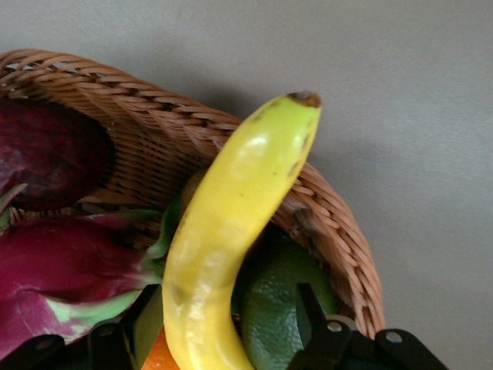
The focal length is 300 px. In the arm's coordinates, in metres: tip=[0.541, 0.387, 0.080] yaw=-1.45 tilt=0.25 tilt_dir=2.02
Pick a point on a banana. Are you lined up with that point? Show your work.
Banana: at (254, 171)
Going straight down, the gripper lands at: (228, 294)
Error right in the image ≈ 0.020 m
Error up in the image ≈ 0.072 m
Image right, in the arm's axes = (cos(yaw), sin(yaw)) = (cos(-1.45), sin(-1.45)) = (0.121, -0.993)
Image up, in the arm's axes = (-sin(yaw), cos(yaw)) = (0.993, 0.121)
Move = error right × image right + error up × image up = 0.020 × (0.121, -0.993) + 0.072 × (0.993, 0.121) = (0.074, -0.011) m
Target = tip + move = (0.541, 0.387) + (0.074, -0.011) = (0.615, 0.376) m
Length of the move = √(0.074² + (-0.011)²) = 0.075 m
Lined up (within 0.02 m)? 0.075 ≥ 0.02, so no
